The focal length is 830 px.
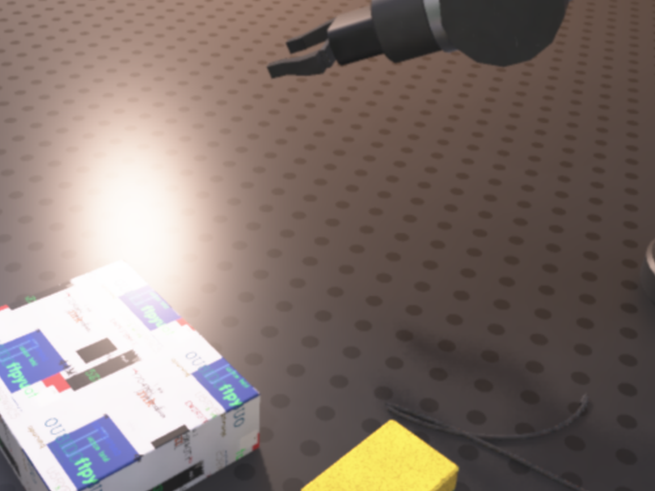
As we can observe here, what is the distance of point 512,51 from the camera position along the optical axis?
73.0cm

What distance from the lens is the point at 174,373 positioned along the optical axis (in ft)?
2.074

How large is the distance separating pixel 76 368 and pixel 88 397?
3.4cm

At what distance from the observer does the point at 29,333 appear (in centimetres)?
66.1

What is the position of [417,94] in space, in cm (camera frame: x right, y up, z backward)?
(13.0, 22.0, -121.2)

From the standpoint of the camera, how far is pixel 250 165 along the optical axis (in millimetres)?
1019

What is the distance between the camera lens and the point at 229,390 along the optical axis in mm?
621

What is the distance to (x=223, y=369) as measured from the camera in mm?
638

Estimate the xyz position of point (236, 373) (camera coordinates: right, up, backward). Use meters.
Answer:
(-0.070, -0.098, -0.636)

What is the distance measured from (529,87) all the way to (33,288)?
0.793 metres

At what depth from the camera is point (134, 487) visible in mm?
577

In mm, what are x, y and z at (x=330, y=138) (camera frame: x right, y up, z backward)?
(4, 141, -1088)

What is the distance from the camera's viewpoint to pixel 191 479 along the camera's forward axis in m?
0.616

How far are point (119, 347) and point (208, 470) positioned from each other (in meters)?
0.119

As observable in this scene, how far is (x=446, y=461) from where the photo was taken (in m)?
0.614
